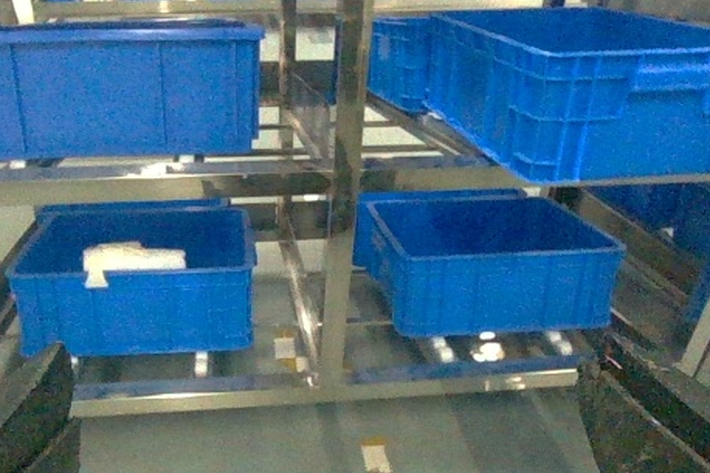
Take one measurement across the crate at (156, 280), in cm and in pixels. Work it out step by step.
Real size ≈ 40.2 cm
Endpoints: (12, 287), (250, 277)
Size in pixels = √((250 - 12)² + (287 - 277)²) = 238 px
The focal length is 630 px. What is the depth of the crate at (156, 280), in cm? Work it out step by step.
Depth = focal length · real size / size in pixels = 630 · 40.2 / 238 = 106.4 cm
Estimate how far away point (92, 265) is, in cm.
105.1
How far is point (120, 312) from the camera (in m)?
1.09
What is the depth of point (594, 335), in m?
1.31
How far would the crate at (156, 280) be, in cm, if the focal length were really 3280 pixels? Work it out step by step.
Depth = focal length · real size / size in pixels = 3280 · 40.2 / 238 = 554.0 cm
